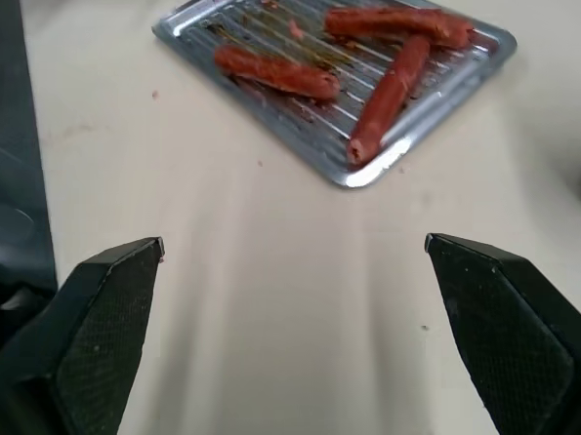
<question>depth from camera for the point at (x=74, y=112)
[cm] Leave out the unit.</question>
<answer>26.9</answer>
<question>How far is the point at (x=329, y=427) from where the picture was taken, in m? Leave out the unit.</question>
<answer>0.153</answer>
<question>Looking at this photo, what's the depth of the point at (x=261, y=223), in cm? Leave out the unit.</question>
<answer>20.4</answer>
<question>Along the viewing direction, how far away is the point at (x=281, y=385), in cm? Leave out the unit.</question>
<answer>16.4</answer>
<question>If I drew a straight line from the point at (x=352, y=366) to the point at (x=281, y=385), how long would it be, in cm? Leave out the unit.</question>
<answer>3.1</answer>
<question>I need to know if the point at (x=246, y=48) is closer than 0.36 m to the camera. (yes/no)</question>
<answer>Yes</answer>
